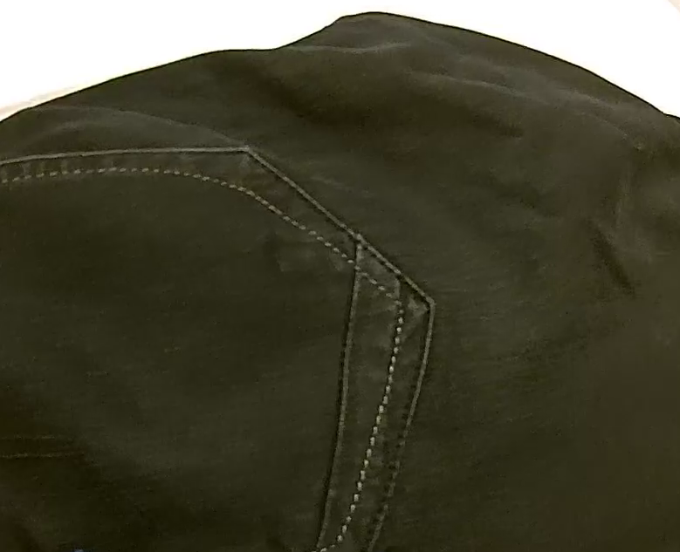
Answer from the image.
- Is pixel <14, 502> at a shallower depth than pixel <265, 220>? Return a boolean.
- True
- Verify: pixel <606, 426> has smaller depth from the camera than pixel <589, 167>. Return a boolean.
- True
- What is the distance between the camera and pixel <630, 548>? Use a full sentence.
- Pixel <630, 548> sits 0.240 metres from the camera.
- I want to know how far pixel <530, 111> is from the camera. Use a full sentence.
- The distance from the camera to pixel <530, 111> is 0.430 metres.
